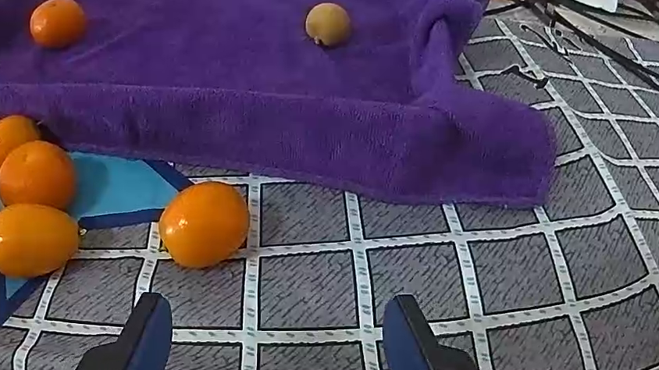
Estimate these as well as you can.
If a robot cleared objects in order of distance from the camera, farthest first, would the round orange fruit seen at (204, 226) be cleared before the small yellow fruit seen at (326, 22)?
No

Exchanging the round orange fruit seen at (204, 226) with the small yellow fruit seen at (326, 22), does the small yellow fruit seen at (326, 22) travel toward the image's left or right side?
Left

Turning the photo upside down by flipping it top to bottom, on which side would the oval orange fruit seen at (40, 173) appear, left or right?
Left

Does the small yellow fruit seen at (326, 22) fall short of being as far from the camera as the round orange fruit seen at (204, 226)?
No

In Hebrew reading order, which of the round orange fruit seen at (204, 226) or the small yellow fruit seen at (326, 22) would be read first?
The small yellow fruit

